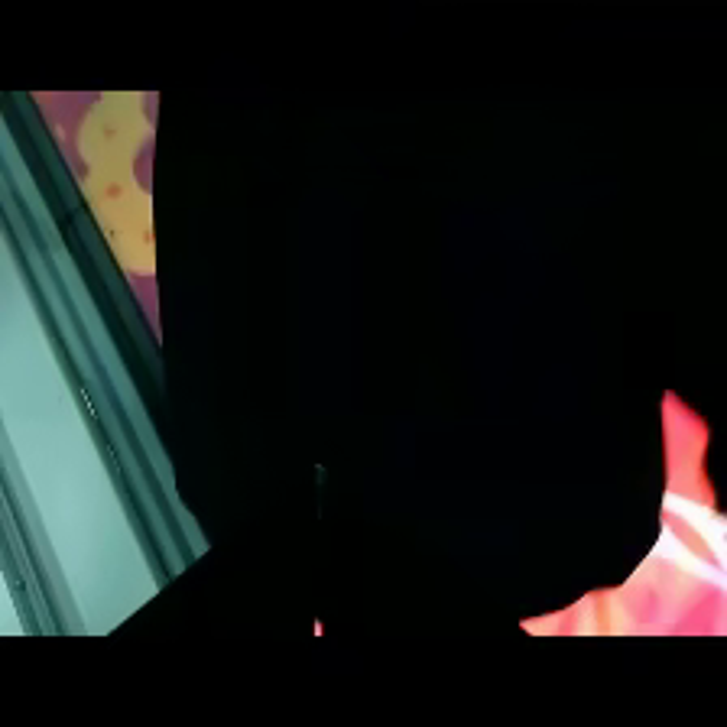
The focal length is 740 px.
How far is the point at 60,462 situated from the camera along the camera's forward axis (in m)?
0.566

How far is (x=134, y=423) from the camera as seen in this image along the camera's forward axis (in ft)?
1.803

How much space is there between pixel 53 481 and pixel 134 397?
90mm

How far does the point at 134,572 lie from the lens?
0.522 meters

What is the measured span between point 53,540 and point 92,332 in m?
0.162

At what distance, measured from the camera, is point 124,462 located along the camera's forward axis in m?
0.544

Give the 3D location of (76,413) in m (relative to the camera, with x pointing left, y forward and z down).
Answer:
(0.184, 0.572, 0.008)

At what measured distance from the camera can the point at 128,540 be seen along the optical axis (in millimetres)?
529

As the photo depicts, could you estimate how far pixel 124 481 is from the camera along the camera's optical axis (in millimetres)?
540

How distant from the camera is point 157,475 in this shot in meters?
0.531

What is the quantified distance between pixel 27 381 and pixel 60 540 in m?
0.134

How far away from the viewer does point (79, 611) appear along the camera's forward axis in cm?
53.1

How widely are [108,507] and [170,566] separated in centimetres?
6.9

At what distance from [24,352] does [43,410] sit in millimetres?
57

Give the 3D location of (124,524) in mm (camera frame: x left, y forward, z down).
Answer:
(137, 533, 86)

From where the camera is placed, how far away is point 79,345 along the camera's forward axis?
23.12 inches

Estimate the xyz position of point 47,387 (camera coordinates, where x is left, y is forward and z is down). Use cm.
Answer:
(21.2, 58.8, -1.3)

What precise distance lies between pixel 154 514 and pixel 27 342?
0.194 metres
